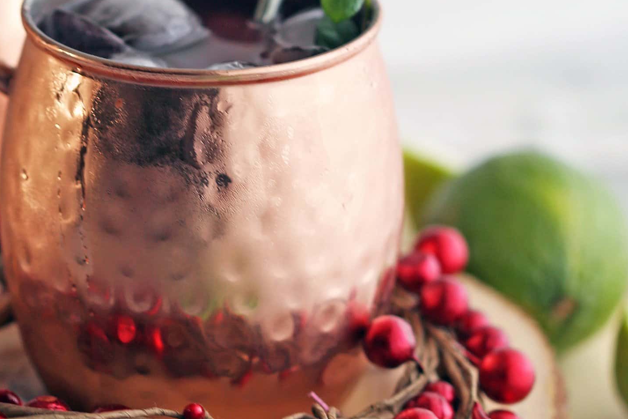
Query: From the camera's viewpoint, is the lime at (541,239) closer in than the second copper mug at (173,207)?
Result: No.
Query: Check if point (477,198) is closer to camera than point (178,34).
Result: No.
Query: Please tell me the depth of point (362,292) as seen from the camera.
Result: About 57.2 centimeters.
Query: Distance of point (102,105) from the lens?
Result: About 54.5 centimeters.
Query: Report the point-to-point distance between the second copper mug at (173,207) and point (178,34).
Result: About 5.2 centimeters.
Query: Any idea how far the lime at (541,239) is from point (362,292)?
Result: About 11.3 centimeters.
